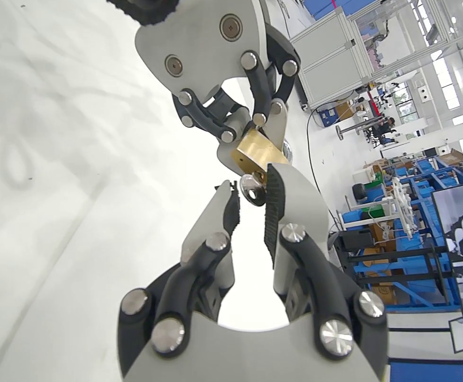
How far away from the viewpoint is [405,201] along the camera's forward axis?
2.580 metres

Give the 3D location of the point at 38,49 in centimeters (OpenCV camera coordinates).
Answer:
(-19.6, -14.2, 21.4)

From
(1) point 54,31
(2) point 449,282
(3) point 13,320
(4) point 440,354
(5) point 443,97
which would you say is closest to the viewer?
(3) point 13,320

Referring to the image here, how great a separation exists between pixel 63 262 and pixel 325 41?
3293mm

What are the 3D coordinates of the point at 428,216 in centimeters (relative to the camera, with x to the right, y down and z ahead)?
(302.4, 39.2, 318.0)

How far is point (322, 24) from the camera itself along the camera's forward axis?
2.520 m

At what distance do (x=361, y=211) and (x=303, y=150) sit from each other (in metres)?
1.298

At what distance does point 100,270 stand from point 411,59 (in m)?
3.078

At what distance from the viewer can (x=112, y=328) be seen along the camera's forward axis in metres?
0.204

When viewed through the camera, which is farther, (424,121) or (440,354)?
(424,121)

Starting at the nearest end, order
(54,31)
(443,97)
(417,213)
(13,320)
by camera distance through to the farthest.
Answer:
(13,320), (54,31), (417,213), (443,97)

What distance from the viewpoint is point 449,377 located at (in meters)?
2.129

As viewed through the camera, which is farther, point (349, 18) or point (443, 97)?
point (443, 97)

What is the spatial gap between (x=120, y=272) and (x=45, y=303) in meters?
0.062

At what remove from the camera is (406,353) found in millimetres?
2488

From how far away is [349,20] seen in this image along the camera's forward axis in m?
2.354

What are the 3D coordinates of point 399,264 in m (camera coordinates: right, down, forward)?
(1.882, 0.823, 2.376)

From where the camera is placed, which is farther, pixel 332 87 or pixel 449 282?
pixel 332 87

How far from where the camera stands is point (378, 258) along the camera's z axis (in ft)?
6.840

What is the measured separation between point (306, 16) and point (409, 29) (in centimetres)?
358.6

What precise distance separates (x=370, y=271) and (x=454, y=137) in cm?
531.8

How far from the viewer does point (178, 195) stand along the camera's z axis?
297mm

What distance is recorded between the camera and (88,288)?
0.658 feet
